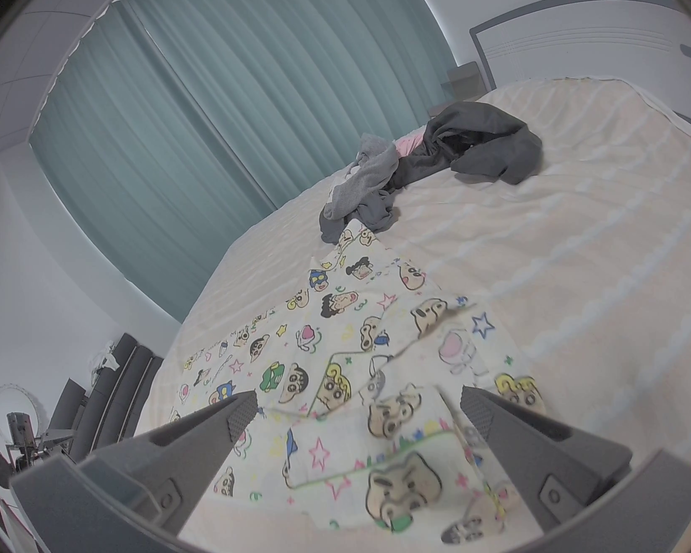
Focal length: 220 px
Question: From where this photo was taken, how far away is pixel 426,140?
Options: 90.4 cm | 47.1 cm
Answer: 47.1 cm

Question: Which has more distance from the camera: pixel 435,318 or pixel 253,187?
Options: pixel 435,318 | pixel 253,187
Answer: pixel 253,187

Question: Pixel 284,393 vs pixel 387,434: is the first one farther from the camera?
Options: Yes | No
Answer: Yes

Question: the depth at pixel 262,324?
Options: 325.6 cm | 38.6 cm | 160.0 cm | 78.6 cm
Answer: 38.6 cm

